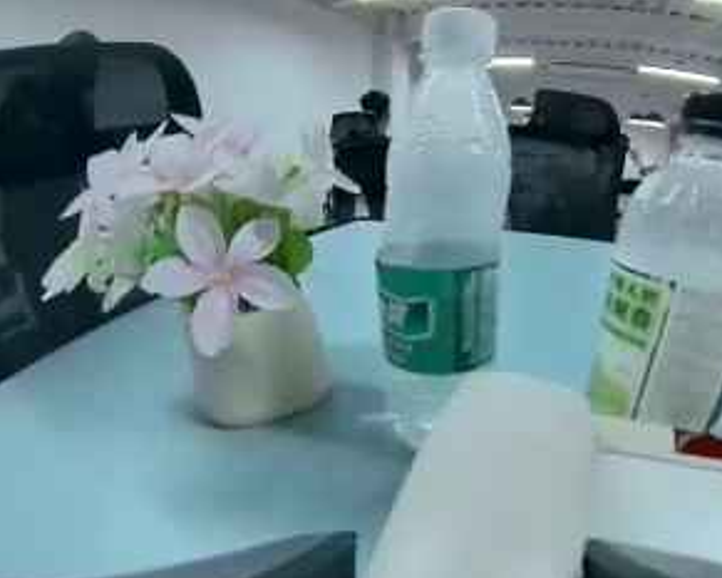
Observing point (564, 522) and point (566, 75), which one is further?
point (566, 75)

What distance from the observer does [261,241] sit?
21.1cm

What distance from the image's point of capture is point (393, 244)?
0.181 m

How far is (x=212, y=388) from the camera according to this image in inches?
9.83

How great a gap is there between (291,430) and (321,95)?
152.55 inches

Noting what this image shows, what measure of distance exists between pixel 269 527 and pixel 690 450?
0.654ft

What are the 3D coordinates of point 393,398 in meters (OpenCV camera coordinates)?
(0.017, 0.062, 0.208)

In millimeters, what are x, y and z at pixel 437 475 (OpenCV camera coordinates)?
(18, 47, 87)

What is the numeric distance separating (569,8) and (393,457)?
196.93 inches

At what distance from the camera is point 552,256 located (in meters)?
0.577

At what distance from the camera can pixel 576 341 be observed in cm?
30.7

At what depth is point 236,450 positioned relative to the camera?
235 millimetres

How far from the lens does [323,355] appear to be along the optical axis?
10.81 inches

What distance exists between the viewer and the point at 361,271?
558mm

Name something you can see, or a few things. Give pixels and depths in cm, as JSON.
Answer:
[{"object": "handset", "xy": [457, 534], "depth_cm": 7.0}]

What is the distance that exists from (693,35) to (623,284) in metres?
5.125

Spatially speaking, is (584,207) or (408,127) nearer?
(408,127)

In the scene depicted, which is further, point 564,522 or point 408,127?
point 408,127
